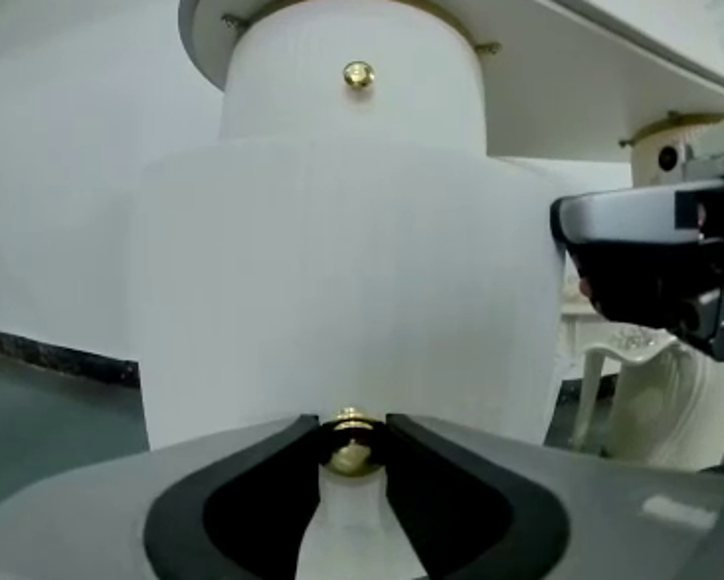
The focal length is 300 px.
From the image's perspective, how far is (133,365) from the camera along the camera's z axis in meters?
0.761

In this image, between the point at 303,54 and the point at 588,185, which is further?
the point at 588,185

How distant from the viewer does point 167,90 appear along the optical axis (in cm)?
69.7

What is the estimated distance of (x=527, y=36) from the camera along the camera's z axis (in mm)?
279

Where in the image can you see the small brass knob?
(351, 456)

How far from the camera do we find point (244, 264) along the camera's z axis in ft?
0.377

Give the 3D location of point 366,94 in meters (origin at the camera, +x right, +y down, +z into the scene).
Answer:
(0.005, -0.175, 0.236)

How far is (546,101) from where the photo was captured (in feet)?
1.394

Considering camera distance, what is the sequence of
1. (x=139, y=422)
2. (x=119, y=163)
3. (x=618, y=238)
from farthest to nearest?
(x=119, y=163)
(x=139, y=422)
(x=618, y=238)

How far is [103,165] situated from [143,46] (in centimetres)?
42.8

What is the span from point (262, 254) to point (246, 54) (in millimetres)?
303

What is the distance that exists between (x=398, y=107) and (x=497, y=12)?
0.661 feet

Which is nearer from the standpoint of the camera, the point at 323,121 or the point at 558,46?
the point at 323,121

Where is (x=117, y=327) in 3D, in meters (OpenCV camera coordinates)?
(-0.735, 0.123, 0.753)

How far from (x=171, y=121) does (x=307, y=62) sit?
2.459 ft

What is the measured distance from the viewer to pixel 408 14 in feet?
0.776

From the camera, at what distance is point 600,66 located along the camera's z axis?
29.6cm

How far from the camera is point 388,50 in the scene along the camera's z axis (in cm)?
23.6
